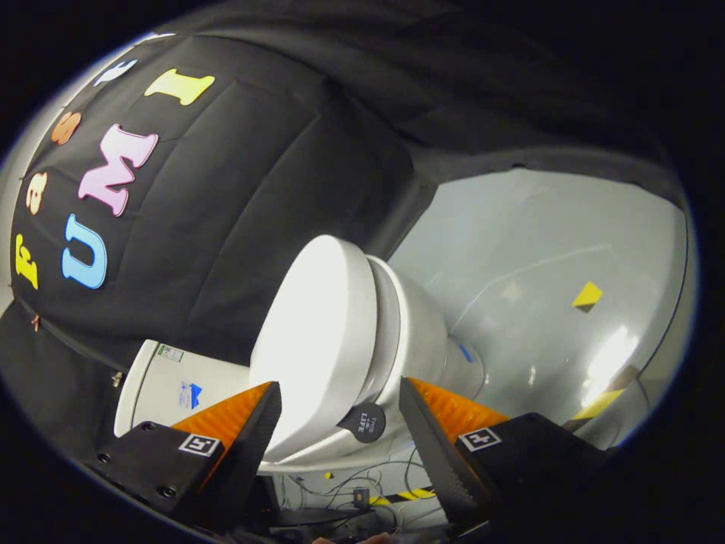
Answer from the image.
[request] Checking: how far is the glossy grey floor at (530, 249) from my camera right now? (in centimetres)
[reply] 48.9 centimetres
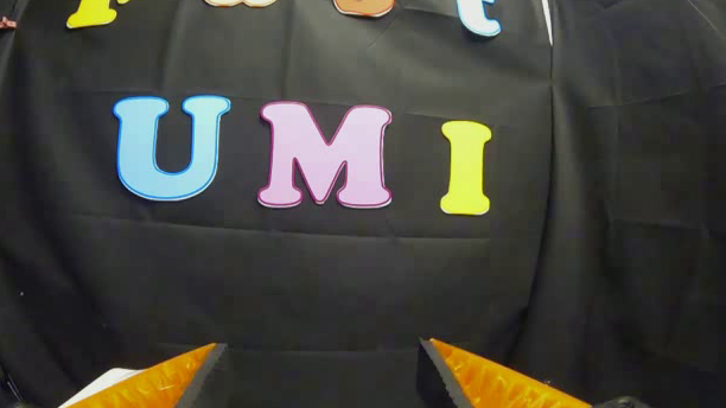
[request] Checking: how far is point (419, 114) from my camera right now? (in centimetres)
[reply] 105.7 centimetres
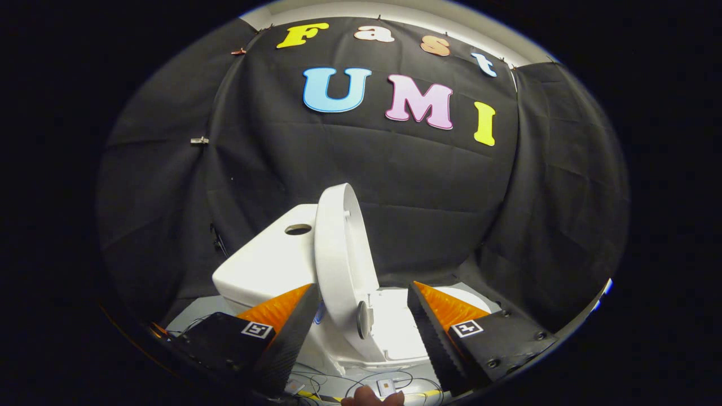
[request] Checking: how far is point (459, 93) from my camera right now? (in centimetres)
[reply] 70.2 centimetres
